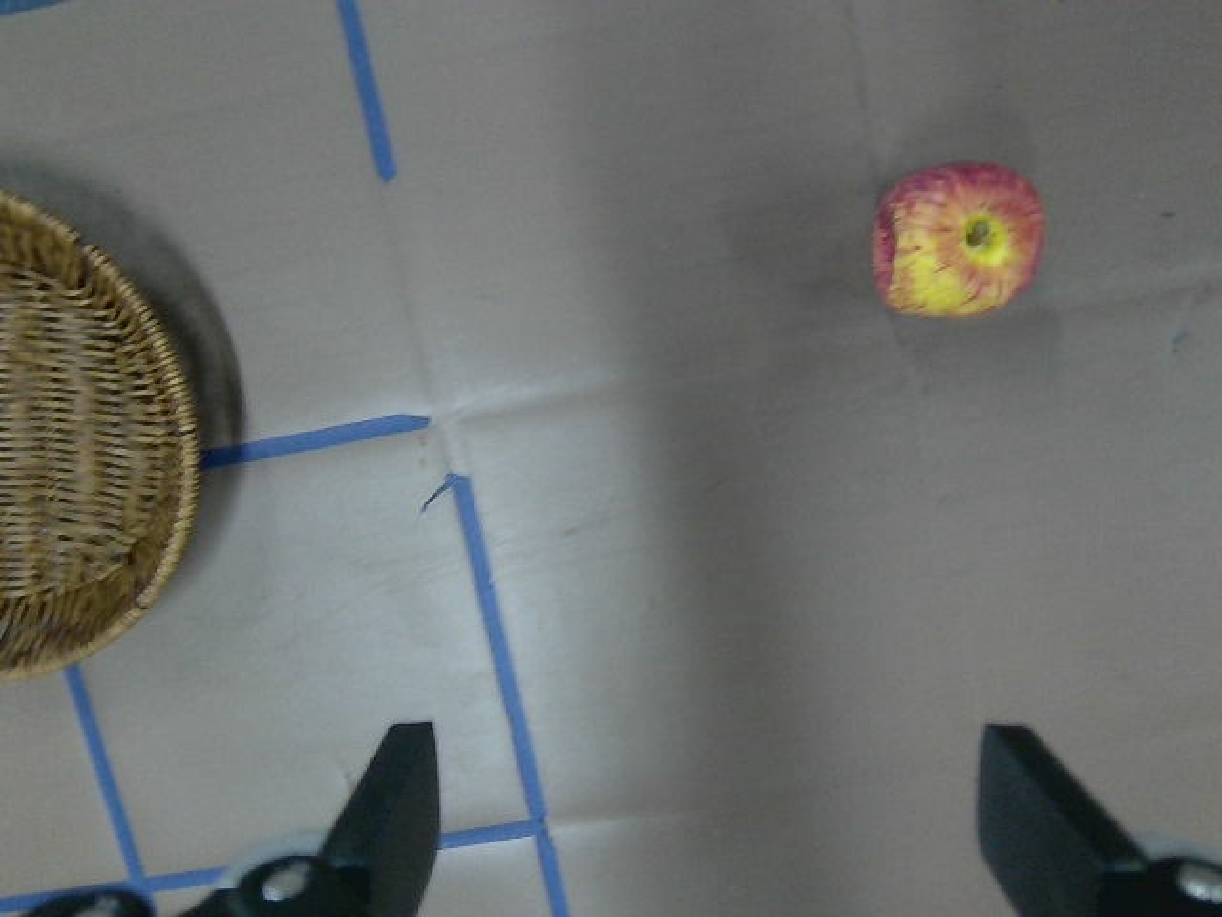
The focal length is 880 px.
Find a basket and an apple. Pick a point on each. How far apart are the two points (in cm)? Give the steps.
Basket: at (100, 440), depth ≈ 45.2 cm
Apple: at (957, 224), depth ≈ 37.1 cm
Difference across the image ≈ 41.8 cm
Depth difference = 45.2 - 37.1 = 8.1 cm
Distance = sqrt(difference across the image^2 + depth difference^2) = sqrt(41.8^2 + 8.1^2) = 42.6 cm
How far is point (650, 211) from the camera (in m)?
0.43
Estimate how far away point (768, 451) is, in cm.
45.1
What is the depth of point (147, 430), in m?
0.45
